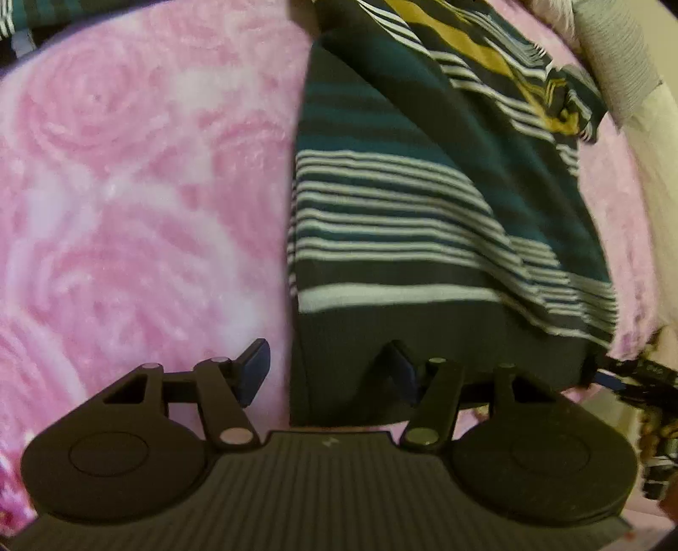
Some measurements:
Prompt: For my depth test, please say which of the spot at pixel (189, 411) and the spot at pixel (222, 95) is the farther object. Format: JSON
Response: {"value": "spot at pixel (222, 95)"}

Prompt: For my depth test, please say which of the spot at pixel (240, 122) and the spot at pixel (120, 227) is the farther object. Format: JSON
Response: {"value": "spot at pixel (240, 122)"}

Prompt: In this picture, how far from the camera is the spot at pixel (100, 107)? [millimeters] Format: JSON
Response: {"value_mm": 134}

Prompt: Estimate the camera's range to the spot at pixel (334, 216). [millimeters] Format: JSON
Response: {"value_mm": 166}

